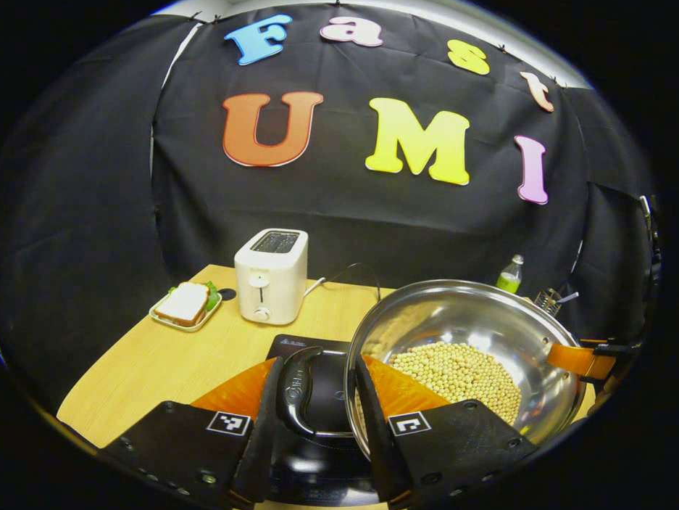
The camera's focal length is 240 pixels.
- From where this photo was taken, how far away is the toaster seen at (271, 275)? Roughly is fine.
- 0.39 m.
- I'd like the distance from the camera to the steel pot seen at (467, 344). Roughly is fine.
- 0.24 m.
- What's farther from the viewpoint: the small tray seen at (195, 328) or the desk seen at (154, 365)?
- The small tray.
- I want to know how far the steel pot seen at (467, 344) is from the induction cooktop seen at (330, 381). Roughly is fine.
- 0.19 m.
